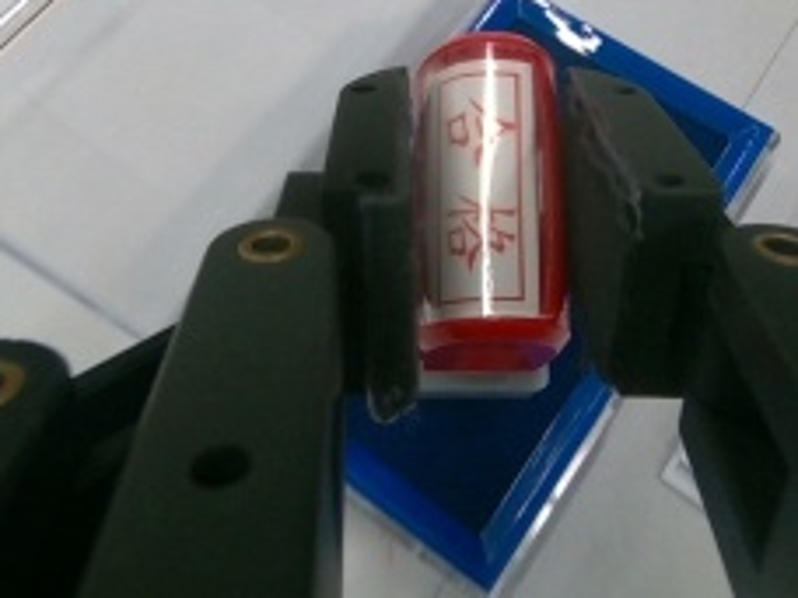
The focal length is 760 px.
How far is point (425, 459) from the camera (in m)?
0.168
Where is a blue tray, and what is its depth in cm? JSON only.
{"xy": [463, 470], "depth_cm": 16.7}
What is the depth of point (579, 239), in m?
0.101
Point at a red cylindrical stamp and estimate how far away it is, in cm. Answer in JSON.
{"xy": [491, 316], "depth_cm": 10.0}
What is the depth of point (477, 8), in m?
0.226
